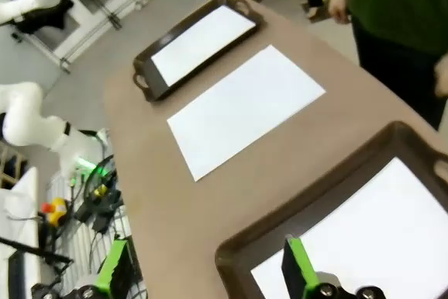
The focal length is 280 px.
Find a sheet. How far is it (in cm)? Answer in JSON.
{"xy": [268, 89], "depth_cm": 57.8}
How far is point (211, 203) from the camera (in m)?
0.517
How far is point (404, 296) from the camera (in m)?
0.283
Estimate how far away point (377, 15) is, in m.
0.492
